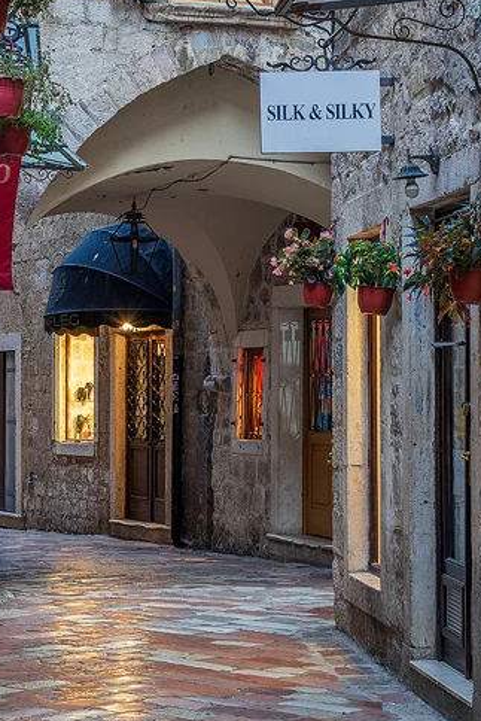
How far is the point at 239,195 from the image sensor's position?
15.4 meters

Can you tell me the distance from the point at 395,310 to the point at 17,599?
4.73 metres

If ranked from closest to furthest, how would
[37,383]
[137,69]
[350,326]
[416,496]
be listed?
[416,496]
[350,326]
[137,69]
[37,383]

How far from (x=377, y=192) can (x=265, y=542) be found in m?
7.89

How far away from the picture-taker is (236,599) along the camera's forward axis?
12.4 meters

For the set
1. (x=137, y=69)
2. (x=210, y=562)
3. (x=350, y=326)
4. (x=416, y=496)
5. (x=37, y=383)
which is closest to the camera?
(x=416, y=496)

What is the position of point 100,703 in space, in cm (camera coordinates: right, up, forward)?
(-65, -158, 748)

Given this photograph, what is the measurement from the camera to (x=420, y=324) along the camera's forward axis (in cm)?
835

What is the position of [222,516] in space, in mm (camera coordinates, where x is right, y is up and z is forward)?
(-196, -1701, 17749)

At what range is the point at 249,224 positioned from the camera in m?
16.8

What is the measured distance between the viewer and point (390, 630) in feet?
28.7

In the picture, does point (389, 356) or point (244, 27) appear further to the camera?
point (244, 27)

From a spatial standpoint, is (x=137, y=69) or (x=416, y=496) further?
(x=137, y=69)

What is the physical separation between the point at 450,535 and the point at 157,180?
7532 millimetres

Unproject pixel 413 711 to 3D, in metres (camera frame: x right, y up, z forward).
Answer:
(0.79, -1.61, 7.49)

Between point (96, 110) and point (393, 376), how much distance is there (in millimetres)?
4382

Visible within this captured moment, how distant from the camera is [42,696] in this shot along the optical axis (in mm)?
7722

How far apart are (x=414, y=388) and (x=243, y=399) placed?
364 inches

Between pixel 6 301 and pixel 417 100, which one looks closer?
pixel 417 100

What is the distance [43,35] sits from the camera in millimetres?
12086

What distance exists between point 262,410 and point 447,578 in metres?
9.26

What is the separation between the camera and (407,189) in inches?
328

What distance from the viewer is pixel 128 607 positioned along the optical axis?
11752 millimetres
